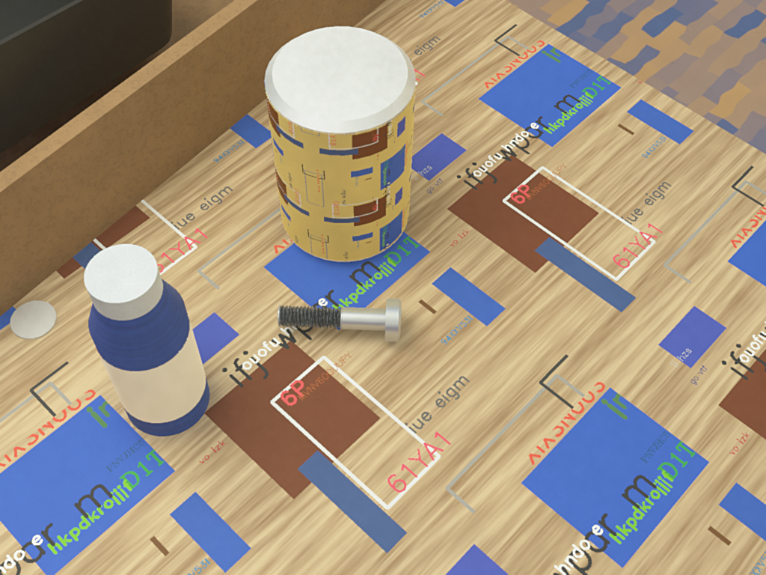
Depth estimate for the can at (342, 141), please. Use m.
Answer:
0.448m
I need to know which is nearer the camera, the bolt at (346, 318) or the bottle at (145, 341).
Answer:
The bottle
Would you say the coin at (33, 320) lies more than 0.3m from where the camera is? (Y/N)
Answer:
Y
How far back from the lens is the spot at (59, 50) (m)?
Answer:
0.501m
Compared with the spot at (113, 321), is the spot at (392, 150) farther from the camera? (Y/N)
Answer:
Y
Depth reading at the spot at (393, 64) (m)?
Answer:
0.465m
